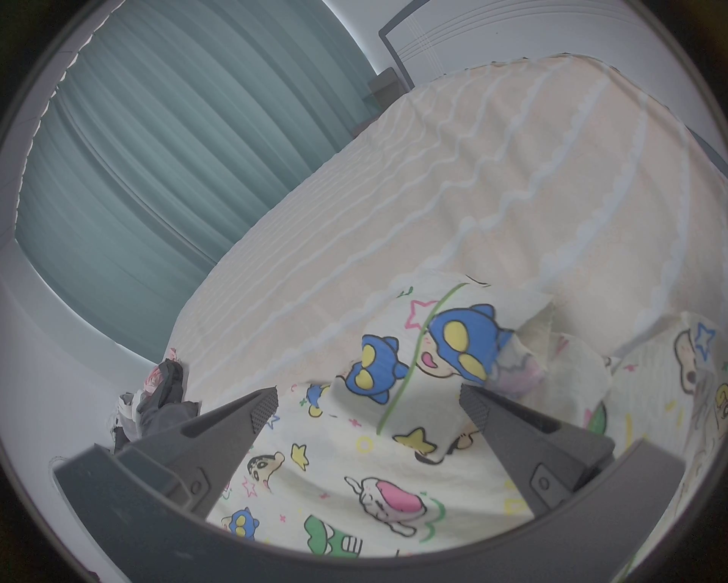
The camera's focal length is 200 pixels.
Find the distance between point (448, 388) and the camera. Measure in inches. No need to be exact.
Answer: 4 in
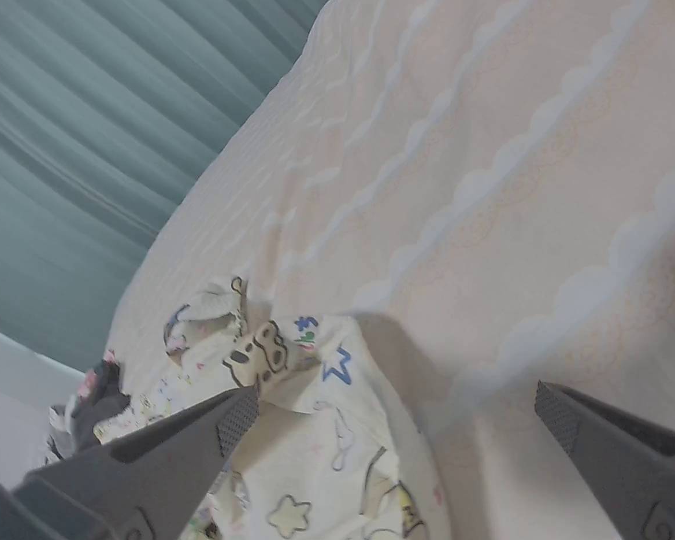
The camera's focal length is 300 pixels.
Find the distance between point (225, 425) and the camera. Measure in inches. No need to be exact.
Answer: 3 in
